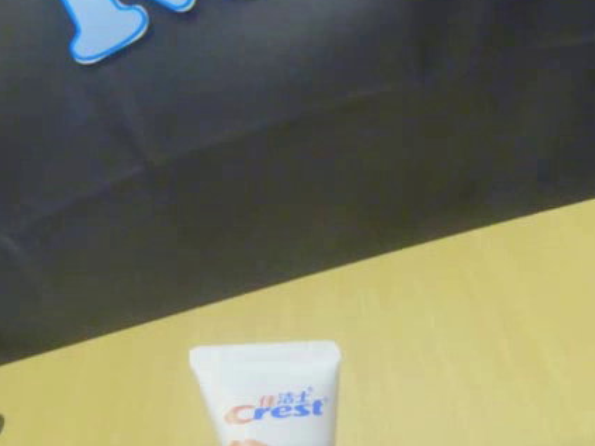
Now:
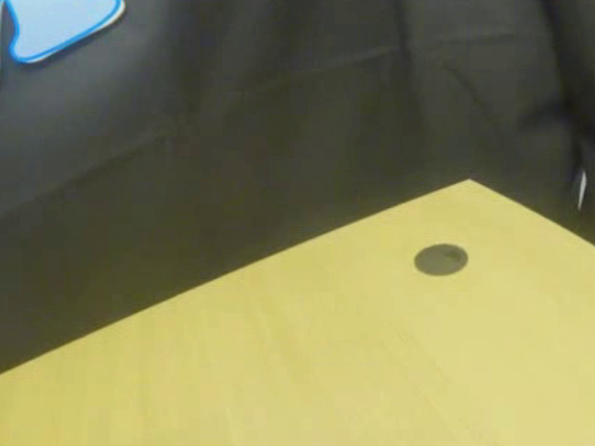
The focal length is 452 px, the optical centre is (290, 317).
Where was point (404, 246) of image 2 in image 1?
out of view
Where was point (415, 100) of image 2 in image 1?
out of view
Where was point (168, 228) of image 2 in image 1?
[379, 184]
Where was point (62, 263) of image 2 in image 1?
[257, 207]
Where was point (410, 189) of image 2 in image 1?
out of view
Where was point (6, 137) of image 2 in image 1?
[201, 68]
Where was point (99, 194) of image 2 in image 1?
[311, 140]
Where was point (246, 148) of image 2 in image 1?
[471, 114]
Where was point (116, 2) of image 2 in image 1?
out of view
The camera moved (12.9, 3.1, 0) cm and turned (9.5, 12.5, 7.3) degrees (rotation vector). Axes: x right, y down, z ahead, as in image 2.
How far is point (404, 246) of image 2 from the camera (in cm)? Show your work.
Match in image 1: out of view, so can't triangulate
Depth by eye ≈ 45.4 cm
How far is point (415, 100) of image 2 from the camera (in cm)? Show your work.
Match in image 1: out of view, so can't triangulate
Depth by eye ≈ 54.0 cm
